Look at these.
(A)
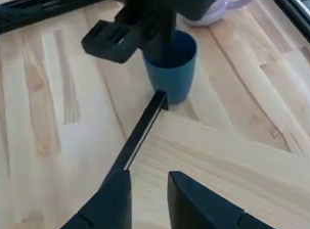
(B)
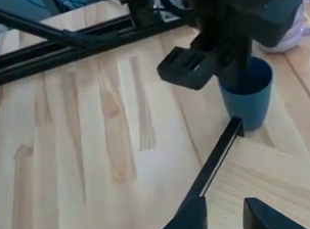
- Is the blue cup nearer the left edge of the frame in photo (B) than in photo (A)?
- no
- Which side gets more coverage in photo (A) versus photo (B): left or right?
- right
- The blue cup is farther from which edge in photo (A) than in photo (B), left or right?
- right
